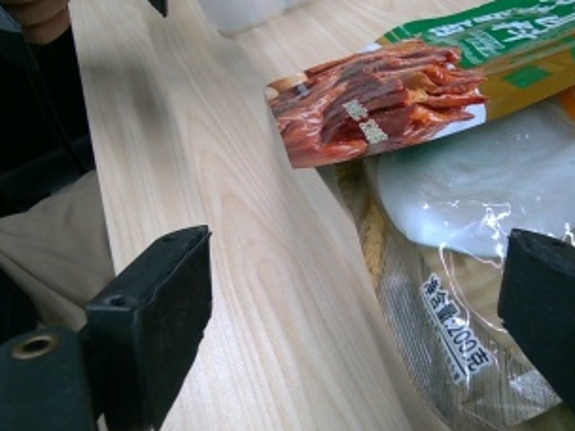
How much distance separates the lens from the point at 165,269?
7.8 centimetres

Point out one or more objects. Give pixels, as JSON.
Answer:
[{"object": "clear packet", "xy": [490, 182]}]

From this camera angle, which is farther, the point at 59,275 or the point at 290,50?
the point at 59,275

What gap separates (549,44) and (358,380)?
6.64 inches

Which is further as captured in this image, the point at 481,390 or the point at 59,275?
the point at 59,275

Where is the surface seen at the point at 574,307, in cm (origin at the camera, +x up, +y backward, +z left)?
(-1.6, -6.9, -5.1)

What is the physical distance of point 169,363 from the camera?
0.247ft

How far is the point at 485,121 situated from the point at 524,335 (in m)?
0.094

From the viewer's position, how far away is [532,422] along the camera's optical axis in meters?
0.129

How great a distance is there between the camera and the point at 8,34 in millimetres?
190

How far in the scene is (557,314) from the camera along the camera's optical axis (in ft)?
0.242

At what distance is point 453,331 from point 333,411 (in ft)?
0.180

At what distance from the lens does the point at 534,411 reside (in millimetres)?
113

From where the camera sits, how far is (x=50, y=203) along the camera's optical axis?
406 millimetres

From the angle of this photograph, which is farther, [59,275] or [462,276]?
[59,275]

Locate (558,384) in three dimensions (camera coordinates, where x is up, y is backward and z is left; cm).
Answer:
(-3.2, -7.3, -5.1)

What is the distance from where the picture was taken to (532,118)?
15.2 cm
